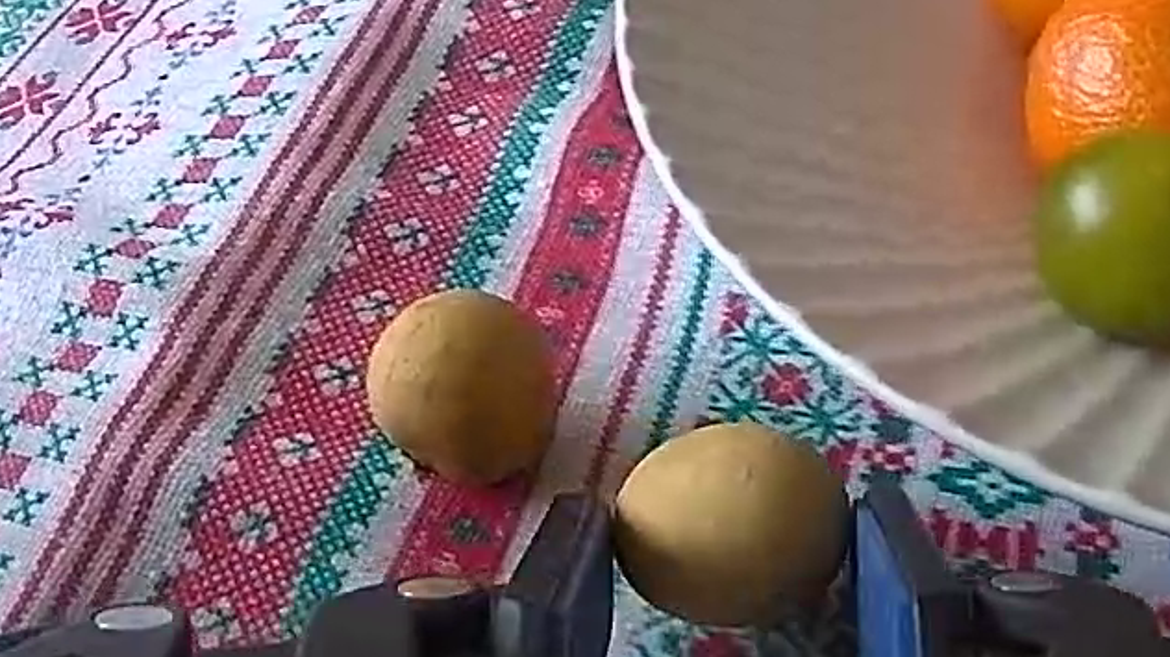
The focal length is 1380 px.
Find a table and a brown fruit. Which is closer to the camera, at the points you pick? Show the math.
Table: at (36, 99), depth ≈ 25.5 cm
Brown fruit: at (734, 524), depth ≈ 13.6 cm
Compare the depths: 13.6 < 25.5
Answer: brown fruit
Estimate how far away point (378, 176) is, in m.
0.228
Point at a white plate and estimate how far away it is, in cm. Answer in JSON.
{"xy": [833, 134], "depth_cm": 20.1}
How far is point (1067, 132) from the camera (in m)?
0.191
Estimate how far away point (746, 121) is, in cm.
19.2
